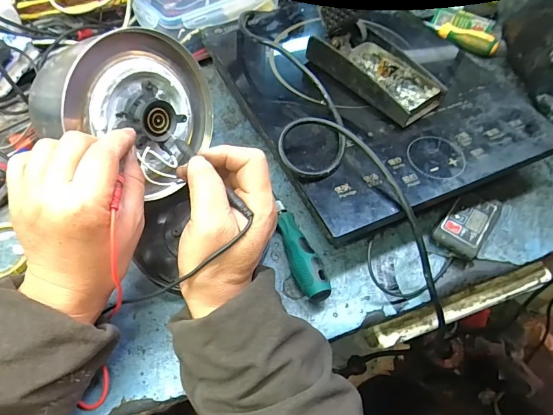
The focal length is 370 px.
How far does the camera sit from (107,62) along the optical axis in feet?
1.013

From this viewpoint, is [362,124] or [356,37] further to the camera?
[356,37]

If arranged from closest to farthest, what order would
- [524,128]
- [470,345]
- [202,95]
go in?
[202,95]
[524,128]
[470,345]

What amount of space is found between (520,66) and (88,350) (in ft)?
2.184

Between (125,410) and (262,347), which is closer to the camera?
(262,347)

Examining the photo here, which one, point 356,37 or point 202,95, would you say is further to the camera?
point 356,37

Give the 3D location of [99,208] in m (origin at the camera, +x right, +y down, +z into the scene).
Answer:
(-0.119, 0.001, 0.238)

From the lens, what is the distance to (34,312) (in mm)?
243

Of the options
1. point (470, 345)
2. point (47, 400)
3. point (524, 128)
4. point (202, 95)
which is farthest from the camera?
point (470, 345)

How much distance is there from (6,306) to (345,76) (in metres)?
0.405

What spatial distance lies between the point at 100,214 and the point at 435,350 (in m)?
1.078

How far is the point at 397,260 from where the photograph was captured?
1.331ft

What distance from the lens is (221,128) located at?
0.499 meters

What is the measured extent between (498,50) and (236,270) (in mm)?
584

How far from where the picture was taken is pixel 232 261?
27.2cm

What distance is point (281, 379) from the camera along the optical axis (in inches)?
10.82

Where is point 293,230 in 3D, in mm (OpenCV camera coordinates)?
(17, 24, 391)

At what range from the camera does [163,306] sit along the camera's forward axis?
363 mm

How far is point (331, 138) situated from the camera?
16.22 inches

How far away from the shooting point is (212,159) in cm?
29.0

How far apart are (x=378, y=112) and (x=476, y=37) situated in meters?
0.291

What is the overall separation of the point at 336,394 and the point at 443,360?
0.922m

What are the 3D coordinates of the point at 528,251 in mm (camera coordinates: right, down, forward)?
(266, 47, 420)
